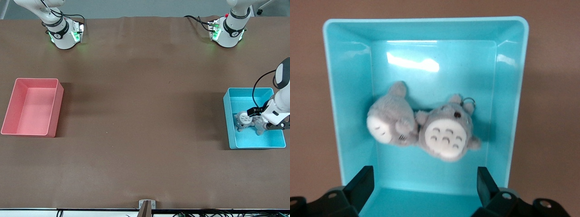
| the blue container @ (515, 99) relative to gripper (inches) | right: 4.3, up: 2.8 and forward: 2.4 |
